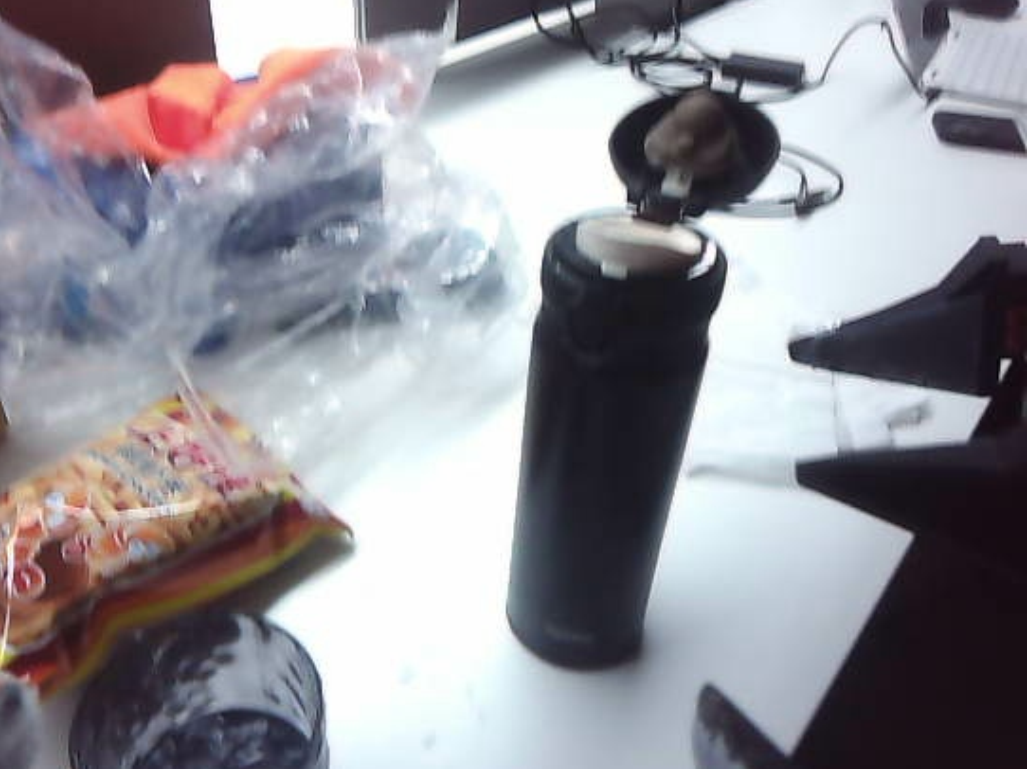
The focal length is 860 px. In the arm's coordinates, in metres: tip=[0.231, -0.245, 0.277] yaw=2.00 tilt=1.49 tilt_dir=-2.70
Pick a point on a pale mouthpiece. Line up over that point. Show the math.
Pale mouthpiece: pixel (637, 243)
Going straight down, the gripper lands: below the picture
Offset right in the picture ≈ 0.070 m
Offset up in the picture ≈ 0.204 m
Picture right, in the arm's axes = (cos(yaw), sin(yaw)) = (cos(2.00), sin(2.00)) = (-0.416, 0.909)
Picture up, in the arm's axes = (-sin(yaw), cos(yaw)) = (-0.909, -0.416)
Move = offset right × picture right + offset up × picture up = 0.070 × (-0.416, 0.909) + 0.204 × (-0.909, -0.416) = (-0.215, -0.021) m
Goal = tip + move = (0.231, -0.245) + (-0.215, -0.021) = (0.016, -0.266) m
Distance to move = √((-0.215)² + (-0.021)²) = 0.216 m
Already lined up (within 0.02 m)? 0.216 ≥ 0.02, so no
